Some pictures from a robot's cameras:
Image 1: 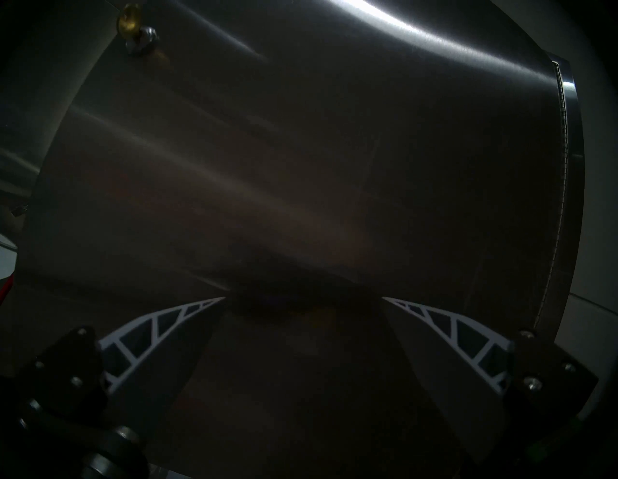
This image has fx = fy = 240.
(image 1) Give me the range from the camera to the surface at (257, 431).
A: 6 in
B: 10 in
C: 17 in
A

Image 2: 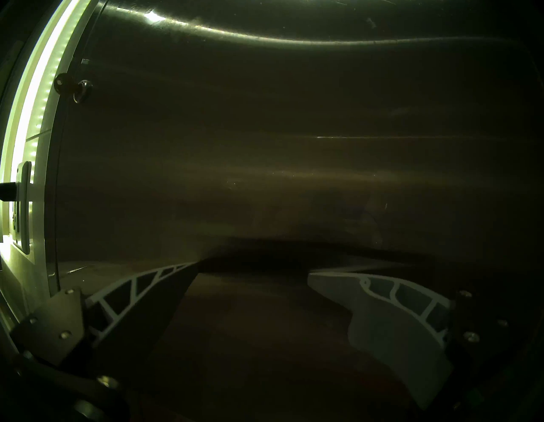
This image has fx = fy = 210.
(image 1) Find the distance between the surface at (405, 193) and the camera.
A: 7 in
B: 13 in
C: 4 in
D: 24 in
A

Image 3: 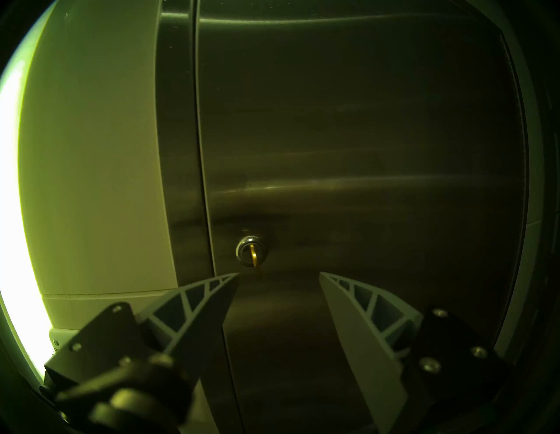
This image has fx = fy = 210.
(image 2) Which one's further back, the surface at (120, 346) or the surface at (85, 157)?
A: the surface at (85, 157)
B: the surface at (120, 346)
A

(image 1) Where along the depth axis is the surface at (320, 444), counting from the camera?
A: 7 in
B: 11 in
A

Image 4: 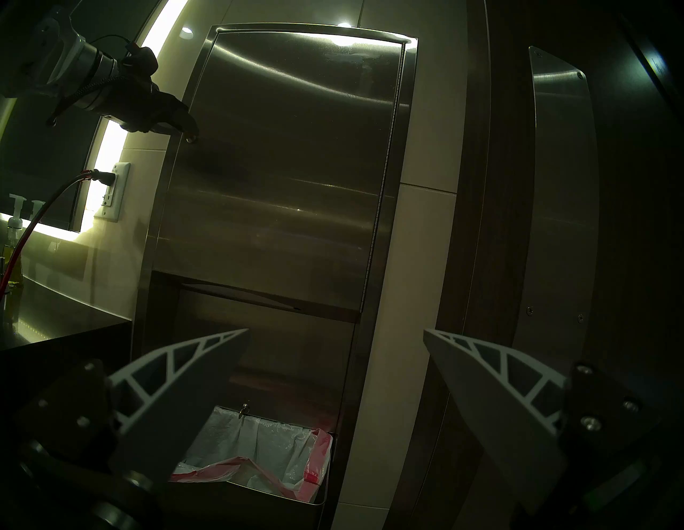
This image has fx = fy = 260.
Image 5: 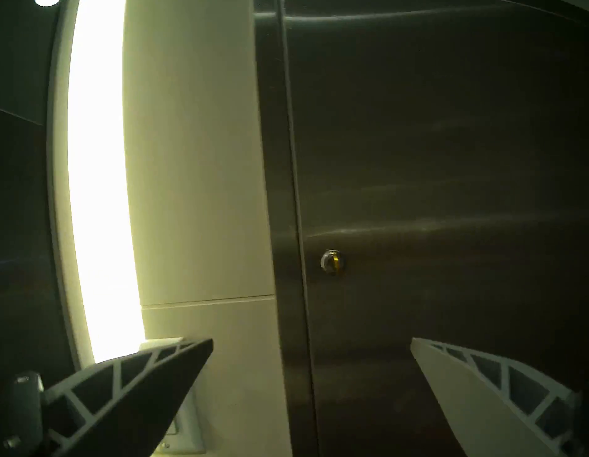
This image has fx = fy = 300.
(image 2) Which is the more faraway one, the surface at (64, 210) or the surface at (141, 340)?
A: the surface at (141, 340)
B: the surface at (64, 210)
B

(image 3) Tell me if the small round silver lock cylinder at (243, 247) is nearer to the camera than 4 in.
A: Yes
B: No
B

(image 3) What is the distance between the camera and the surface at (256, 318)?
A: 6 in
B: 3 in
A

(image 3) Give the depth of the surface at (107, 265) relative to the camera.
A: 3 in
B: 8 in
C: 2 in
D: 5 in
D

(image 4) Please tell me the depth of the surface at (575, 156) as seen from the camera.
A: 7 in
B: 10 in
A

